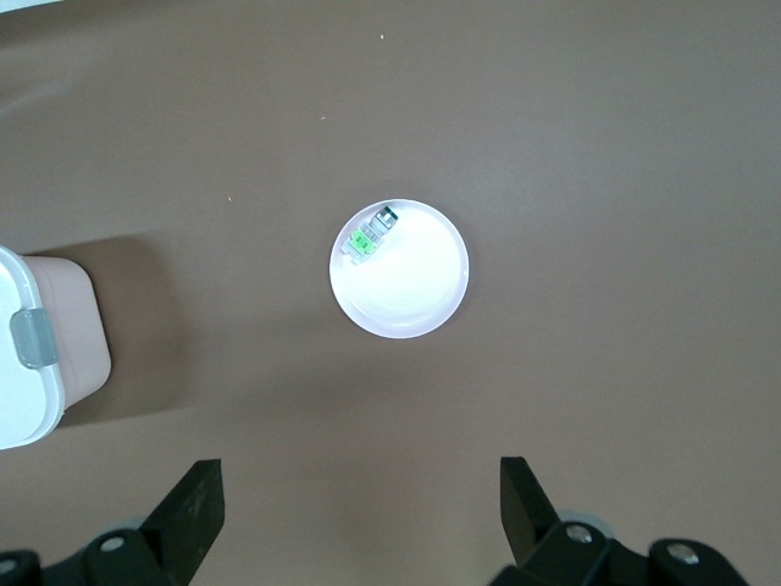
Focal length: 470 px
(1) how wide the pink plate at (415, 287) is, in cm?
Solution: Just about 18.5 cm.
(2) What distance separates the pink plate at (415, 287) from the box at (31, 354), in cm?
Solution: About 45.6 cm apart.
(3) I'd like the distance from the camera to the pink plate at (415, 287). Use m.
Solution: It's about 0.644 m away.
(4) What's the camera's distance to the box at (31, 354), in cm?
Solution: The box at (31, 354) sits about 51.9 cm away.
